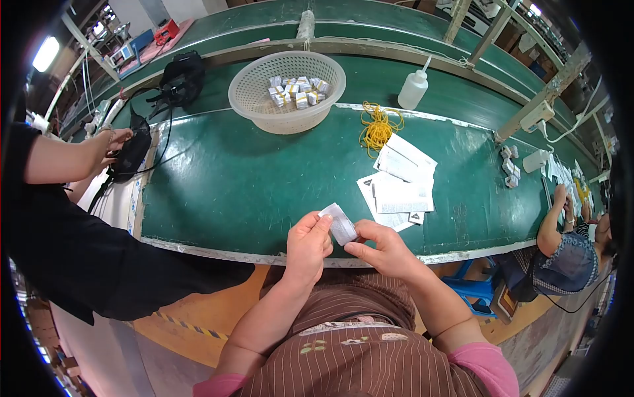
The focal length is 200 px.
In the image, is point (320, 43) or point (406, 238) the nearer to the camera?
point (406, 238)

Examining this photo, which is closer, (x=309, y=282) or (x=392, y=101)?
(x=309, y=282)

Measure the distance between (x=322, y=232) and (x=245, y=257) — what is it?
0.732 ft

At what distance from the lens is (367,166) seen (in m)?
0.47

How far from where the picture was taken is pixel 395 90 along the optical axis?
53.6cm

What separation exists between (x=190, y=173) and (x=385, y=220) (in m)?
0.51

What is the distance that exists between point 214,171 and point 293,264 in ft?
1.11

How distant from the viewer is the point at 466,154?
47.0 centimetres

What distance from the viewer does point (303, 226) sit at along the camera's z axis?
1.024 feet

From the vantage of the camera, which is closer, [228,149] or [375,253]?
[375,253]

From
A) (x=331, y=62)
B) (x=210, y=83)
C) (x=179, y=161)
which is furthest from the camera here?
(x=210, y=83)

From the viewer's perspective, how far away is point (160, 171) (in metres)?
0.48

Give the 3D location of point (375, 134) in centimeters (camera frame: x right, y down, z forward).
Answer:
(14.7, -16.4, 46.5)

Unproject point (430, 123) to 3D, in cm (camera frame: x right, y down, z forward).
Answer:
(33.8, -23.0, 49.6)

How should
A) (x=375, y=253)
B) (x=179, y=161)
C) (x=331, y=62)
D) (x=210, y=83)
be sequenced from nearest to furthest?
(x=375, y=253), (x=331, y=62), (x=179, y=161), (x=210, y=83)

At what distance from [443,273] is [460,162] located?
95.6 cm

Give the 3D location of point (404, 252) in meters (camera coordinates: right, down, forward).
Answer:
(0.134, 0.076, 0.278)

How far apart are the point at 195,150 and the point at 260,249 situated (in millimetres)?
337

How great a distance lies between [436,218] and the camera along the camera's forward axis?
43.5cm

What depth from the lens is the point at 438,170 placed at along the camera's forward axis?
0.46 meters

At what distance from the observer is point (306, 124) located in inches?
18.42

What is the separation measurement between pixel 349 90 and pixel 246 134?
33.1 centimetres

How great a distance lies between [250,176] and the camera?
46.8cm
